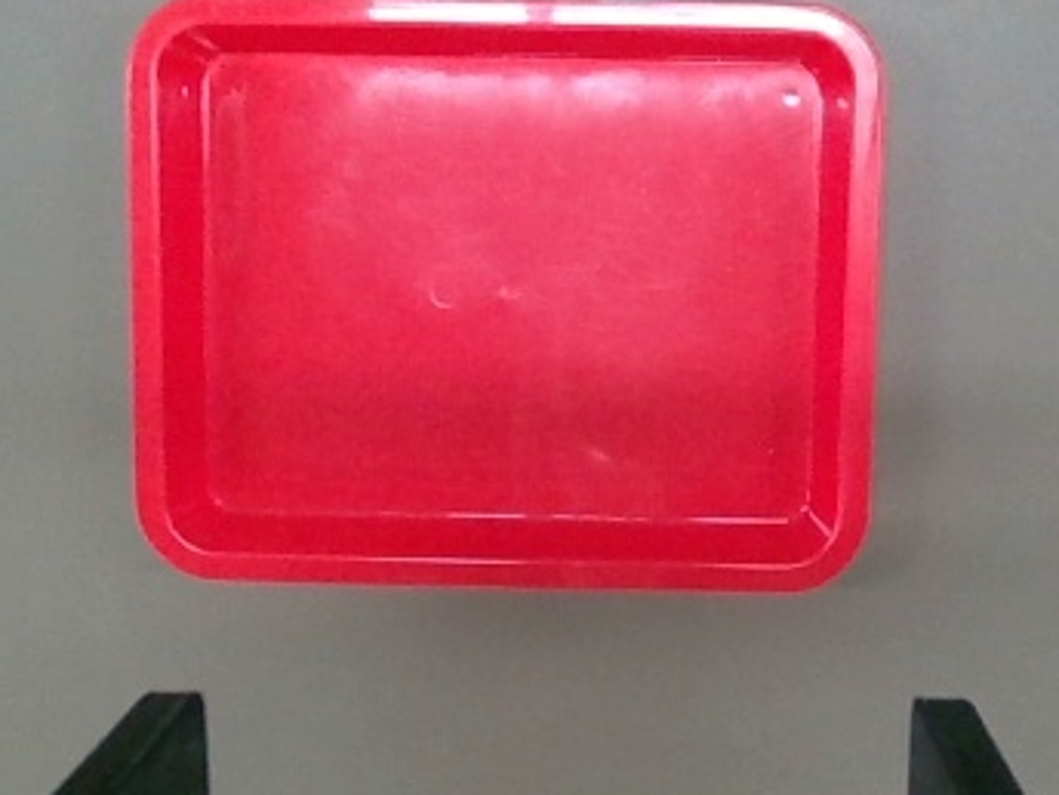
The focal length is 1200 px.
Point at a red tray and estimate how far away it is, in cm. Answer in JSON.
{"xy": [509, 275], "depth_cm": 55.5}
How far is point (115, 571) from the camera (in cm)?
57.1
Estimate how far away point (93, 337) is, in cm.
56.0
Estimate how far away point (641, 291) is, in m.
0.555
